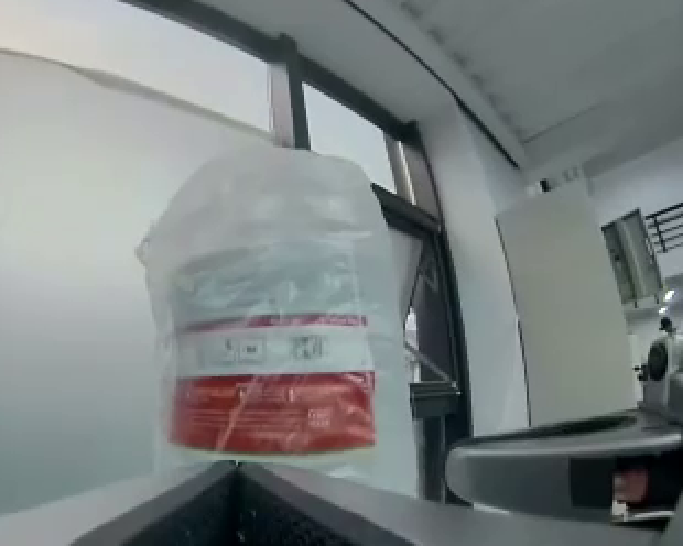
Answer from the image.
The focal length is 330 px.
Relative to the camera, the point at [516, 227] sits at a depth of 147.8 cm.
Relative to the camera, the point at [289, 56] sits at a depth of 130.2 cm.
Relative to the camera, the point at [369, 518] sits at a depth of 6.6 cm.
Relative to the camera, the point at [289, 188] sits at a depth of 25.8 cm.
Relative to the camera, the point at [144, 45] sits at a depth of 89.2 cm.
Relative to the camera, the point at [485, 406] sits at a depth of 136.6 cm.
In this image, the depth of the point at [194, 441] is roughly 20.9 cm.
